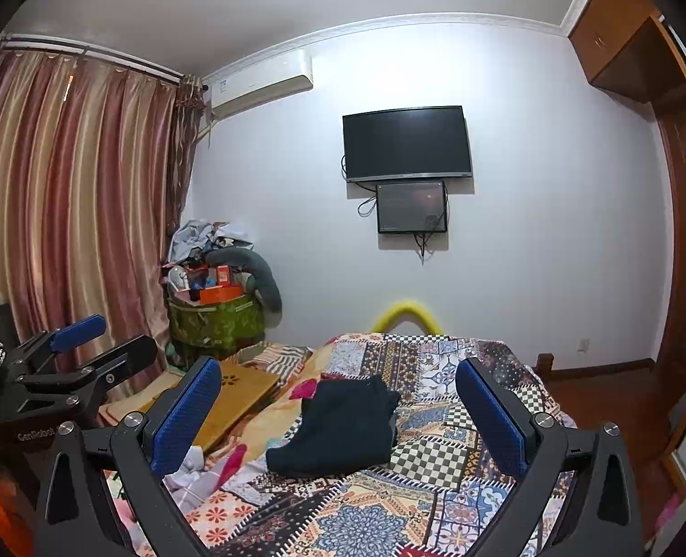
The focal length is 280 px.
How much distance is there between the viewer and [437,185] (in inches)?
55.73

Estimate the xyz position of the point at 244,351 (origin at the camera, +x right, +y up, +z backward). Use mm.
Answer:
(-457, -341, -1219)

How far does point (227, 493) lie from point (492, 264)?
1607mm

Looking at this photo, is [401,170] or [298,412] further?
[401,170]

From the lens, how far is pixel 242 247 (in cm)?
176.6

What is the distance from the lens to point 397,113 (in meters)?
1.404

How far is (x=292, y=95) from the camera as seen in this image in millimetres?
1648

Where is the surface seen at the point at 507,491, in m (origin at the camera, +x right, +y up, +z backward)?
(0.314, -0.399, -0.342)

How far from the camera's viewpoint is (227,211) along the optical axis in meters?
1.954

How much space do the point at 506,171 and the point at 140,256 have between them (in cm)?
236.5

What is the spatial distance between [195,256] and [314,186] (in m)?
0.987

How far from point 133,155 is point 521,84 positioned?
2584 millimetres

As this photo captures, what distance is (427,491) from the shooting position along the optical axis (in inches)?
14.58

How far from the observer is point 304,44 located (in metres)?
1.516

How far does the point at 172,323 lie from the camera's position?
5.523 feet

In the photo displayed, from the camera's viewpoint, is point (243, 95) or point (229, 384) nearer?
point (229, 384)

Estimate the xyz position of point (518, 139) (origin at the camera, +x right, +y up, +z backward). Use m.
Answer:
(1.047, 0.828, -1.273)

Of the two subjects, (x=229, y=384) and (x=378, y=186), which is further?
(x=378, y=186)

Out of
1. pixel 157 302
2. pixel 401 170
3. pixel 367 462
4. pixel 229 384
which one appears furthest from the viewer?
pixel 157 302

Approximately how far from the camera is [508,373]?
670 mm

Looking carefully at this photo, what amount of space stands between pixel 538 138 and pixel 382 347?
5.026ft

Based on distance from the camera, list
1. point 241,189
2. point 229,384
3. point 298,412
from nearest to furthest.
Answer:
1. point 298,412
2. point 229,384
3. point 241,189

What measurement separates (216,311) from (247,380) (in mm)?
768
